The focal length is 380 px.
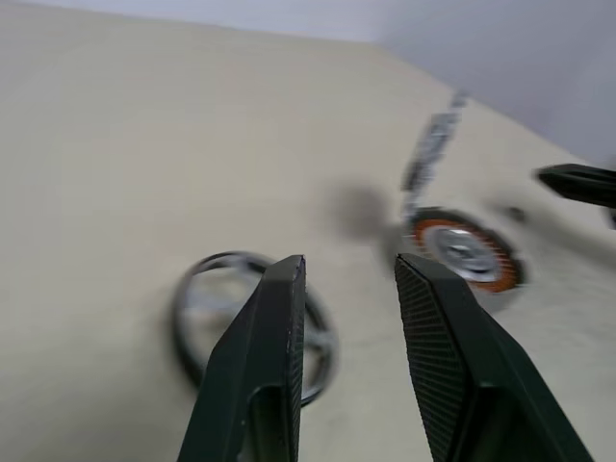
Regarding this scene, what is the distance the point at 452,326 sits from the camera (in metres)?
0.07

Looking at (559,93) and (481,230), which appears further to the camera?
(559,93)

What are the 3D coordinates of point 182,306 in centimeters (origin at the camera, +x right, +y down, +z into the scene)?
(-6.1, 3.6, 18.4)

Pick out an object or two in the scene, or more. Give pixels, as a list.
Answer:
- rotor (207, 312)

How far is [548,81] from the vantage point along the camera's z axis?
90.1cm

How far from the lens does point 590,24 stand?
2.801 ft

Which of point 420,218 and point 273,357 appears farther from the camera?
point 420,218

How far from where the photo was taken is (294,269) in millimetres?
85

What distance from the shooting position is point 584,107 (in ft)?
2.92

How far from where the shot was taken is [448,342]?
67mm

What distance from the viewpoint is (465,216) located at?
29.8 centimetres

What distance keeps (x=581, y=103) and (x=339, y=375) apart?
102.2 cm

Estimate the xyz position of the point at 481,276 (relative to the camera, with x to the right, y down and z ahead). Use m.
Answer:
(0.113, 0.029, 0.249)

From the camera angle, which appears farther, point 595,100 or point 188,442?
point 595,100

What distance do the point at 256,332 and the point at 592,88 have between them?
1111mm

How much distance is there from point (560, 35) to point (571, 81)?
108mm

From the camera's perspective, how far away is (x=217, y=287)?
0.20m

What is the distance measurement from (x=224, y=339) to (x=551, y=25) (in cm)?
110.4
